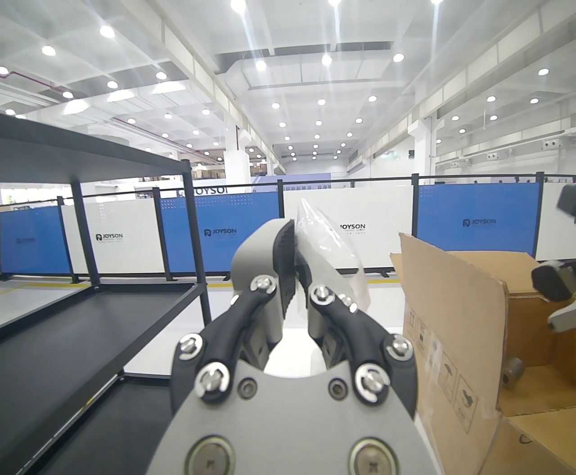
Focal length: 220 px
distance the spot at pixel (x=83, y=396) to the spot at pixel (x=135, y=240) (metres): 2.85
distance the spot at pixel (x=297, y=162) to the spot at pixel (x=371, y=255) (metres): 6.15
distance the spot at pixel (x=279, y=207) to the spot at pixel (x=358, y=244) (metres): 0.98
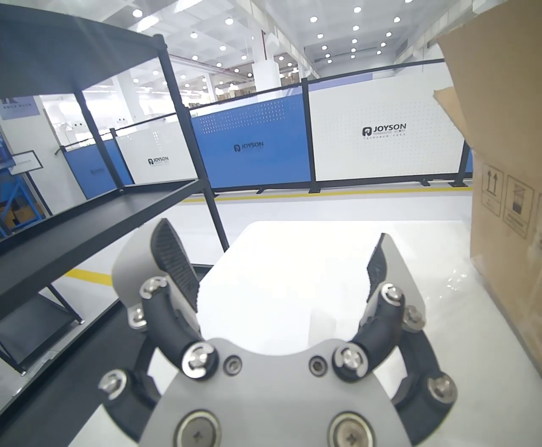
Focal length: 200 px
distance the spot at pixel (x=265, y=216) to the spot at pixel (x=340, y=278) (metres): 1.72
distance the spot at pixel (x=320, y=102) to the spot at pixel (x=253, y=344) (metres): 2.24
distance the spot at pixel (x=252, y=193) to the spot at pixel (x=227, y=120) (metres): 0.92
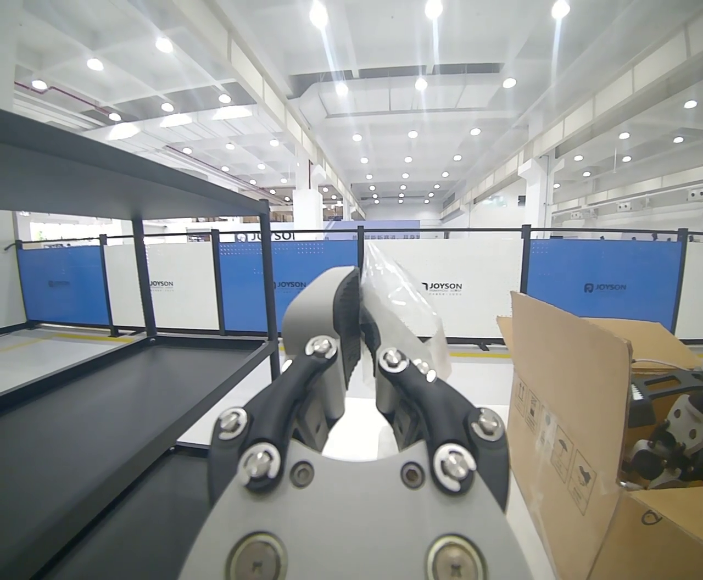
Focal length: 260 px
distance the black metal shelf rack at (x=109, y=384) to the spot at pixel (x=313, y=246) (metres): 2.11
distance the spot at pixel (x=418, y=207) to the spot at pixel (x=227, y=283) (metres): 6.13
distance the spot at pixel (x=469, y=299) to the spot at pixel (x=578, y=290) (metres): 0.95
